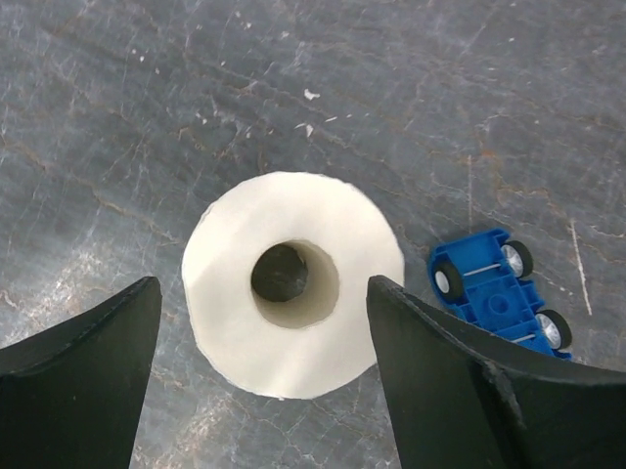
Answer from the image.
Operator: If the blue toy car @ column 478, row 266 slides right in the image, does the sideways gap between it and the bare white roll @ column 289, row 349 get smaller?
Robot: no
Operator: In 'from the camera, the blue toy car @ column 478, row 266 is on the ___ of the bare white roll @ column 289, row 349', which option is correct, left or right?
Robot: right
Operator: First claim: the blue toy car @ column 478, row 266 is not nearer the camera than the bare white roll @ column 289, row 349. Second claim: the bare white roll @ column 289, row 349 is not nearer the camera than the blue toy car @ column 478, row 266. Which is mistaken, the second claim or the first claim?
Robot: the second claim
